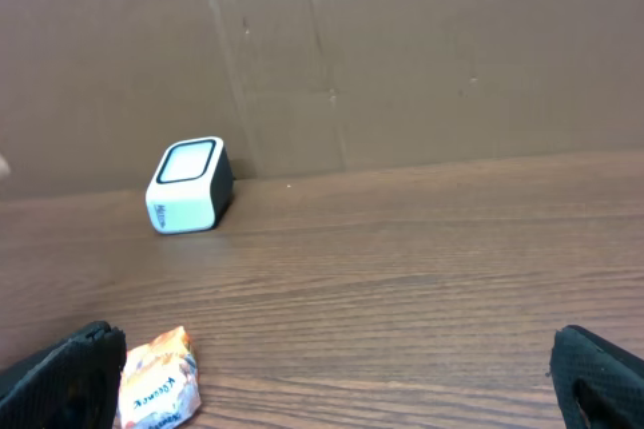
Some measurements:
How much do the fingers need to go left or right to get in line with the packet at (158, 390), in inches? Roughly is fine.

5 inches to the left

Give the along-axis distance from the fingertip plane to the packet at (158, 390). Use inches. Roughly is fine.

Approx. 5 inches

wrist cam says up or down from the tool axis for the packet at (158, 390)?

Down

